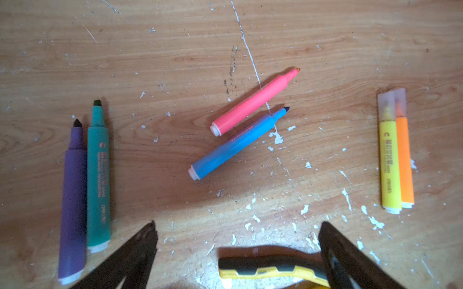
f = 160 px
If the purple pen located at x=73, y=240 were picked up and set down at the pink pen located at x=222, y=124, it would have traveled across the image to the right.
To place the yellow pen located at x=391, y=198 at the pink pen located at x=222, y=124, the robot would have to move it horizontally to the left in the image.
The horizontal direction the green pen located at x=98, y=218 must move in the image to reach the blue pen located at x=222, y=154 is right.
Toward the blue pen located at x=222, y=154, the purple pen located at x=73, y=240 must move in the image in this vertical direction: up.
